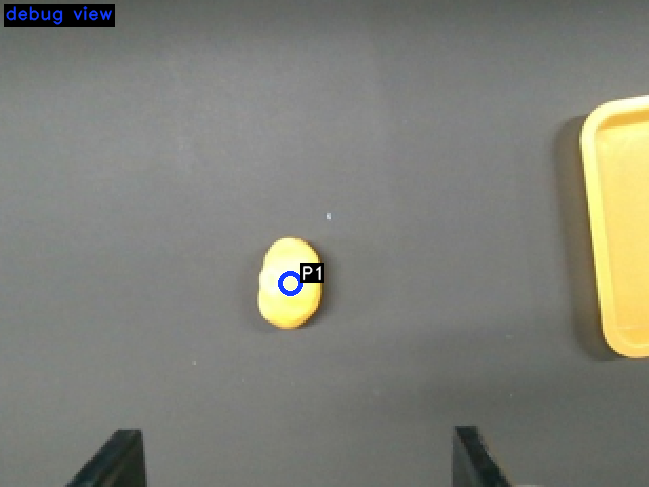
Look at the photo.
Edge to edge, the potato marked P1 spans 0.062 m.
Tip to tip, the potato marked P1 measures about 0.091 m.
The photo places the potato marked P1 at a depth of 0.513 m.
